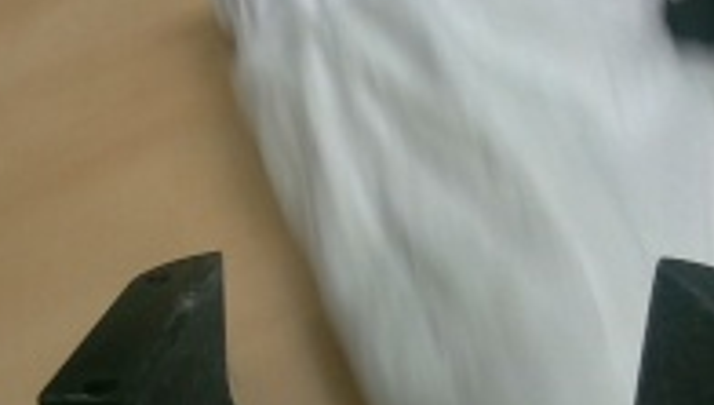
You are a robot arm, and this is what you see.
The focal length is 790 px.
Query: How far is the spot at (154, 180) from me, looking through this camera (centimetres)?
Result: Around 21.1 centimetres.
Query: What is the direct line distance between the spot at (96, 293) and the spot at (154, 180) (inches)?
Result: 1.5 inches or so.
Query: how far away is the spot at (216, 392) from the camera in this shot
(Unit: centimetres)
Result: Close to 9.5 centimetres.
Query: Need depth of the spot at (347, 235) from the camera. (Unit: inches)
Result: Approximately 7.5 inches.
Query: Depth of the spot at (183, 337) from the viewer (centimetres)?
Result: It's roughly 8.4 centimetres from the lens.
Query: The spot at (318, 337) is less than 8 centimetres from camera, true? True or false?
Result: False
